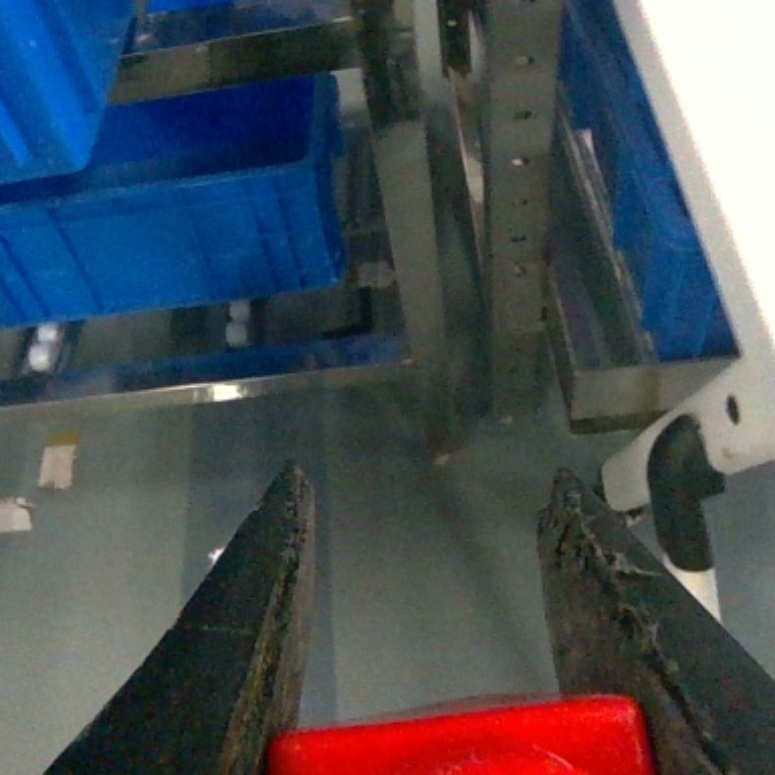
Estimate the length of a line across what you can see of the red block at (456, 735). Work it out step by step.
Real size: about 3.2 cm
Endpoints: (283, 735), (646, 735)
Size in the image = 646 - 283 = 363 px
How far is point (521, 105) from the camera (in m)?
0.58
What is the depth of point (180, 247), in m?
0.85
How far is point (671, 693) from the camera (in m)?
0.07
